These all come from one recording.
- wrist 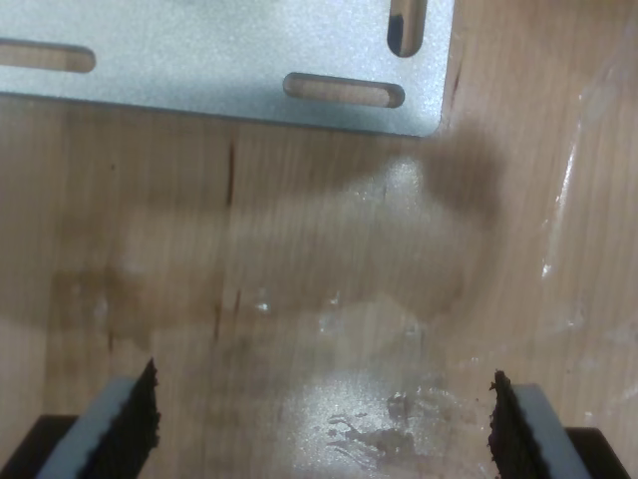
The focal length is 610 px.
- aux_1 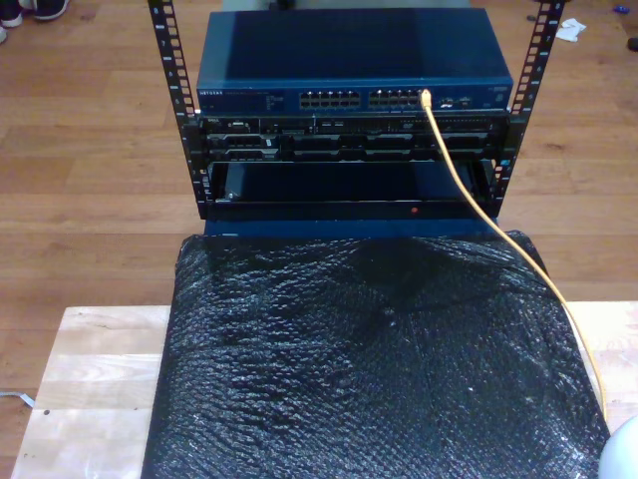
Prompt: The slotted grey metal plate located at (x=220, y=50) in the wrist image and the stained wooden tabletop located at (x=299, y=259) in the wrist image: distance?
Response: Approximately 0.059 m

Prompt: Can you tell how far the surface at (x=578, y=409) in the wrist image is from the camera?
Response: Approximately 0.187 m

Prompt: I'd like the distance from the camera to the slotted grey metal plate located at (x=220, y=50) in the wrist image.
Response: Approximately 0.153 m

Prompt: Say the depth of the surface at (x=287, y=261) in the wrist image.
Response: Approximately 0.169 m

